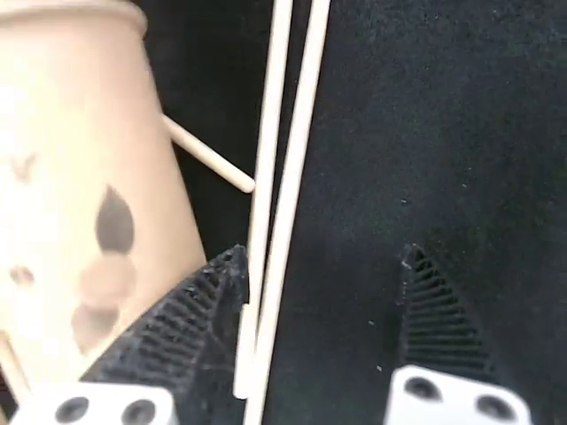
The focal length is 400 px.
Give the depth of point (396, 235) relative to the camera. Reply in plain English.
The depth of point (396, 235) is 0.156 metres.
Camera distance of point (109, 395)? Reply in plain English.
The depth of point (109, 395) is 0.075 metres.
Find the distance between point (454, 158) and the camera. Reply in plain English.
Seen from the camera, point (454, 158) lies at a depth of 0.157 metres.
How far off is point (106, 225) from whoever took this picture? Reply in plain English.
Relative to the camera, point (106, 225) sits at a depth of 0.109 metres.
Range to point (360, 409)? Reply in plain English.
Seen from the camera, point (360, 409) lies at a depth of 0.155 metres.
Order point (198, 44) and point (41, 132) by distance to the camera: which is closest? Reply in plain English.
Of point (198, 44) and point (41, 132), the shallower in depth is point (41, 132).
